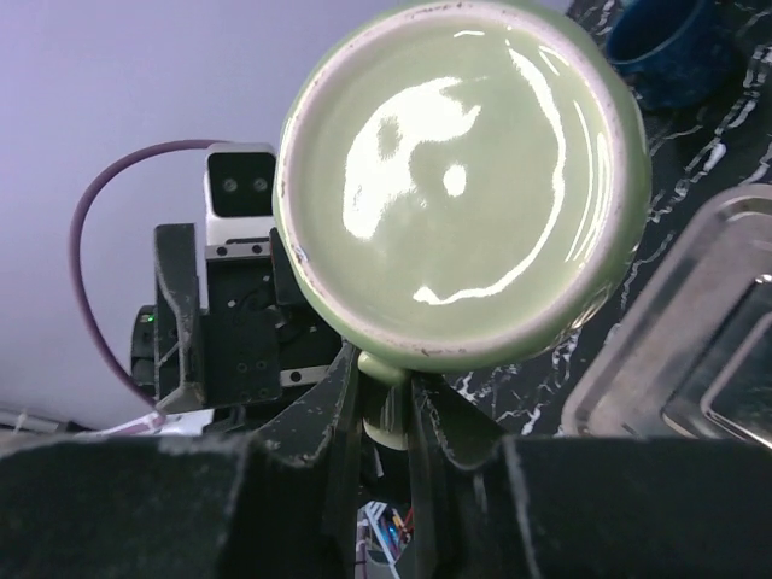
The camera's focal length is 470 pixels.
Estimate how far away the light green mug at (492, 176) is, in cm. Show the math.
Real size ≈ 7.3 cm
Edge pixels: (277, 220), (646, 145)
Apparent size = √((646 - 277)² + (220 - 145)²) = 377 px
Distance = focal length × real size / apparent size = 470 × 7.3 / 377 = 9.1 cm
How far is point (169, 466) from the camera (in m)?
0.033
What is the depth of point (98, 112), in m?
0.560
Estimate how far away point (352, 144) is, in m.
0.101
